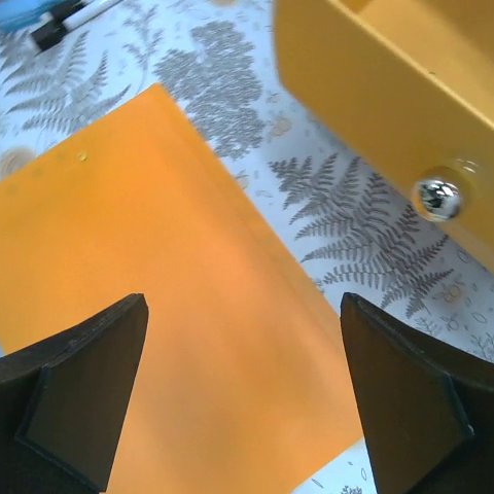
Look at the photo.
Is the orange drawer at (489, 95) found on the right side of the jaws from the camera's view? Yes
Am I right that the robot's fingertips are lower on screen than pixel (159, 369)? No
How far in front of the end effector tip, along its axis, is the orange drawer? 4.7 inches
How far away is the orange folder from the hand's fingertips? 6.3 inches
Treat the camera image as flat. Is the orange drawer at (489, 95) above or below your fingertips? Above
